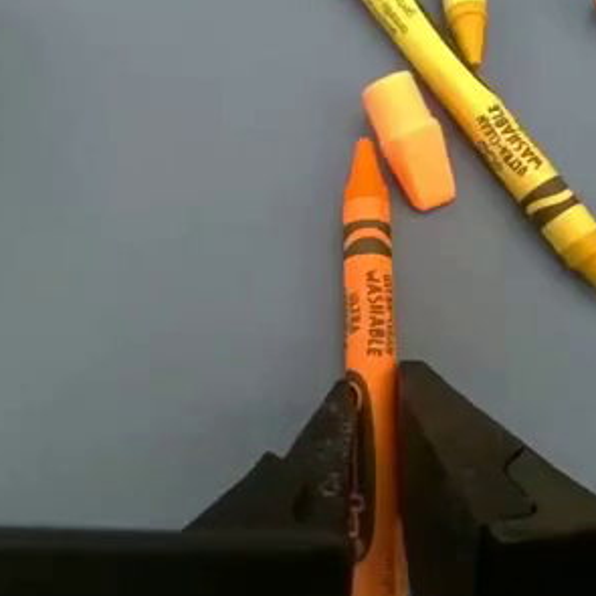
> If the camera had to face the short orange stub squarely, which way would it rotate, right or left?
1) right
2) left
1)
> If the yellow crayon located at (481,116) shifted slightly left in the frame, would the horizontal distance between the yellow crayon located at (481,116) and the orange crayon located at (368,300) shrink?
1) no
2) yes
2)
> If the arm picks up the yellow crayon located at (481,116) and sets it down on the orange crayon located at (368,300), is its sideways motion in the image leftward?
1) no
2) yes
2)
